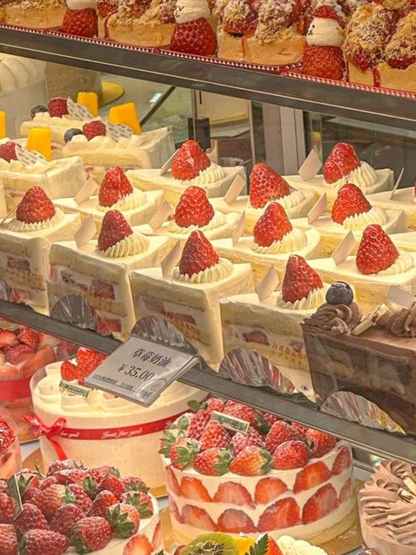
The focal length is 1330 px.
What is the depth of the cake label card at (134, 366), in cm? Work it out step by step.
Edges: (86, 384), (197, 359)
Actual size ≈ 18.8 cm
Size in pixels = √((197 - 86)² + (384 - 359)²) = 114 px
Distance = focal length · actual size / size in pixels = 1330 · 18.8 / 114 = 219.3 cm
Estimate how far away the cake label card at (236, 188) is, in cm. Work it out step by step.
Edges: (243, 176), (227, 204)
Actual size ≈ 6.4 cm
Size in pixels = √((243 - 227)² + (204 - 176)²) = 32 px
Distance = focal length · actual size / size in pixels = 1330 · 6.4 / 32 = 266.0 cm
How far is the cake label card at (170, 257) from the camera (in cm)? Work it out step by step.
Edges: (181, 242), (162, 274)
Actual size ≈ 6.7 cm
Size in pixels = √((181 - 162)² + (274 - 242)²) = 37 px
Distance = focal length · actual size / size in pixels = 1330 · 6.7 / 37 = 240.8 cm
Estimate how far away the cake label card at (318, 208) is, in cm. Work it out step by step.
Edges: (326, 195), (307, 221)
Actual size ≈ 5.8 cm
Size in pixels = √((326 - 307)² + (221 - 195)²) = 32 px
Distance = focal length · actual size / size in pixels = 1330 · 5.8 / 32 = 241.1 cm
